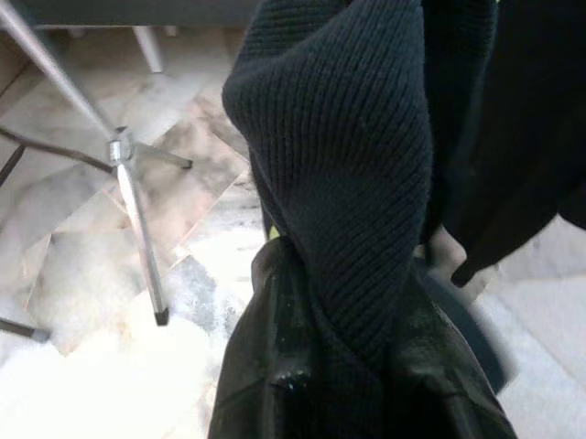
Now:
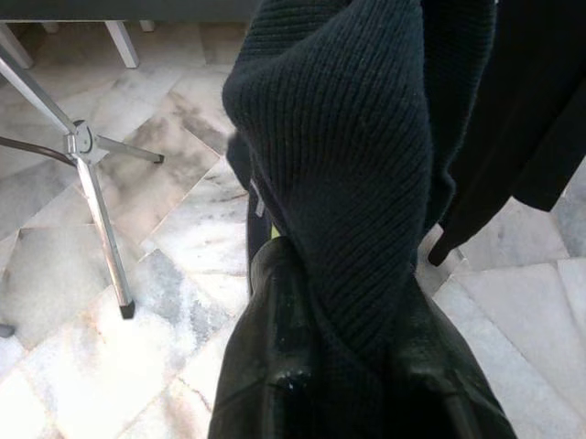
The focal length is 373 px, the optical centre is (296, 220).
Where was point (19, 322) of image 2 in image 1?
[54, 327]
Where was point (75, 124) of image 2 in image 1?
[118, 131]
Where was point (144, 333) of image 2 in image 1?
[178, 340]
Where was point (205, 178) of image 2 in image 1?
[234, 184]
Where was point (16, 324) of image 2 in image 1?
[50, 329]
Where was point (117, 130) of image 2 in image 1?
[146, 135]
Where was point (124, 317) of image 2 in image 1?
[159, 324]
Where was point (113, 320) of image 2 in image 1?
[148, 326]
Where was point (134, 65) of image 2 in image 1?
[160, 69]
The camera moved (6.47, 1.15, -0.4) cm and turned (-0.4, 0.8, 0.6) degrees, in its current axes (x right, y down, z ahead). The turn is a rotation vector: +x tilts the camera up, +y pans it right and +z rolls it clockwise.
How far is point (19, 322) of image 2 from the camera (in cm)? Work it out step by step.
Match in image 1: (54, 327)
Lens distortion: small
Corrected for the turn = (54, 327) rotated by (0.4, -0.8, -0.6) degrees = (48, 328)
Disparity in x = 48 − 19 = 29 px
Pixels from centre = 48 − 296 = -248 px
Depth = (focal length × move right − pixels from centre × move ahead) ÷ disparity = (373 × 6.47 − (-248) × (-0.4)) ÷ 29 = (2413.31 − 99.2) ÷ 29 = 2314.11 ÷ 29 = 79.8 cm
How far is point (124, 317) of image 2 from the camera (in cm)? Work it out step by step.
Match in image 1: (159, 324)
Lens distortion: small
Corrected for the turn = (159, 324) rotated by (0.4, -0.8, -0.6) degrees = (154, 323)
Disparity in x = 154 − 124 = 30 px
Pixels from centre = 154 − 296 = -142 px
Depth = (focal length × move right − pixels from centre × move ahead) ÷ disparity = (373 × 6.47 − (-142) × (-0.4)) ÷ 30 = (2413.31 − 56.8) ÷ 30 = 2356.51 ÷ 30 = 78.6 cm
